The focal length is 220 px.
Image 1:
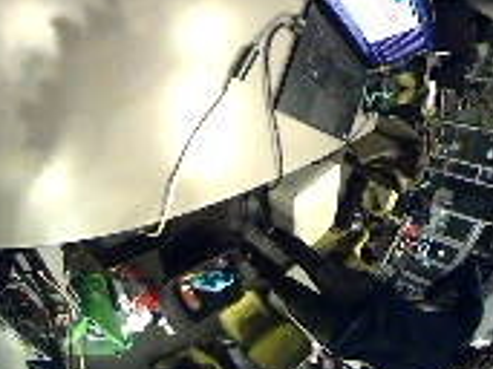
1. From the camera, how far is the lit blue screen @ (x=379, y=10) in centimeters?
31.6 cm
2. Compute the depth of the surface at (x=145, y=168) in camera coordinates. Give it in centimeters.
29.6 cm
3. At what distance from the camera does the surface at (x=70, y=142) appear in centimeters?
21.8 cm
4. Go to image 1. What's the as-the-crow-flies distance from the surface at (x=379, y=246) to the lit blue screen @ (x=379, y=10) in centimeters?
377.0 cm
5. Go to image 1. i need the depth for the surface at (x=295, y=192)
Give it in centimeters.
130.9 cm
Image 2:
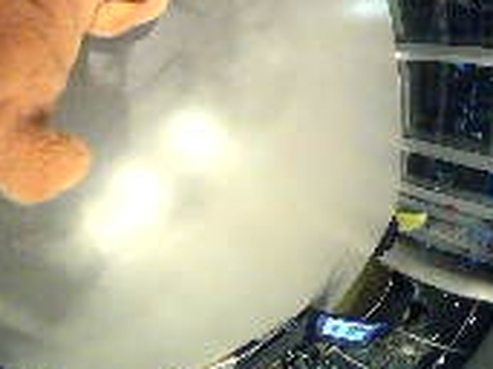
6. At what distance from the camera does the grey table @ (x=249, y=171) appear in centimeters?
21.7 cm
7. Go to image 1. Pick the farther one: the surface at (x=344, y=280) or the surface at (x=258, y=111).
The surface at (x=344, y=280)
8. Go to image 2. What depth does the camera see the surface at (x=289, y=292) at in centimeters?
45.1 cm
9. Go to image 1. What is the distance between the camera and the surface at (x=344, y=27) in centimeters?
39.7 cm
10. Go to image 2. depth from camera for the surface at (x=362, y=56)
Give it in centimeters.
27.5 cm
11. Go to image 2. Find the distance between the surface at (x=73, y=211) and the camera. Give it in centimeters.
12.9 cm
